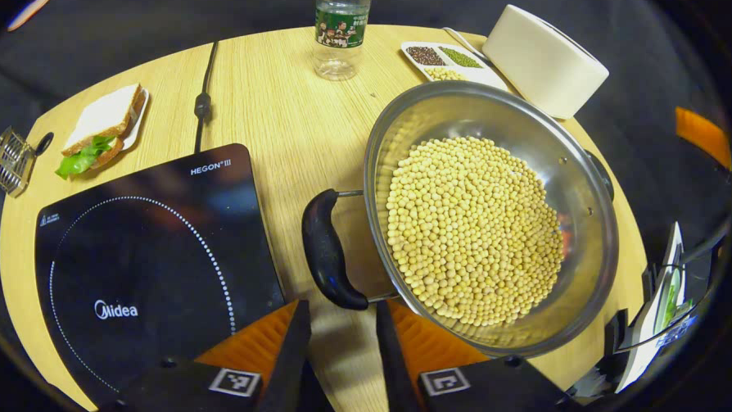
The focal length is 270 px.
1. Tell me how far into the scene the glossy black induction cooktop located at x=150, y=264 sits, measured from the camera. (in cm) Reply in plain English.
Looks like 11.8 cm.
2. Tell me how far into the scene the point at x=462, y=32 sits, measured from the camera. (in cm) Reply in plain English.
Looks like 45.4 cm.
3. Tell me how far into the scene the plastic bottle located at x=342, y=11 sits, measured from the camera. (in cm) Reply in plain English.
Looks like 18.9 cm.
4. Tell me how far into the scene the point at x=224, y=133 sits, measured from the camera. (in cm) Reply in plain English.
Looks like 22.1 cm.
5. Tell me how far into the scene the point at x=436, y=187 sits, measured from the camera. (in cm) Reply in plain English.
Looks like 21.4 cm.
